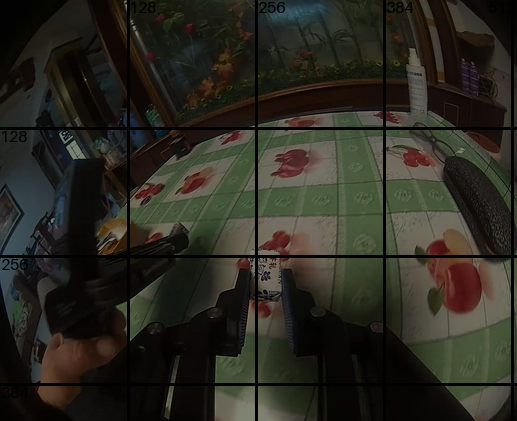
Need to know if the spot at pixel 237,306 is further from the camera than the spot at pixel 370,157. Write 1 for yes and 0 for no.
0
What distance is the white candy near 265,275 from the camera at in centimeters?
11.7 centimeters
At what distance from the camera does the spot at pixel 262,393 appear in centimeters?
11.0 centimeters
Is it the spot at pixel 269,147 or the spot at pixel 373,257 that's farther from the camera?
the spot at pixel 269,147
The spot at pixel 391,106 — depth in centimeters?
81.9 centimeters
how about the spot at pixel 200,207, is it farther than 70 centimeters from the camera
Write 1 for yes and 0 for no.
0
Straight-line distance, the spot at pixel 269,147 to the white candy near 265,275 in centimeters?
32.9 centimeters
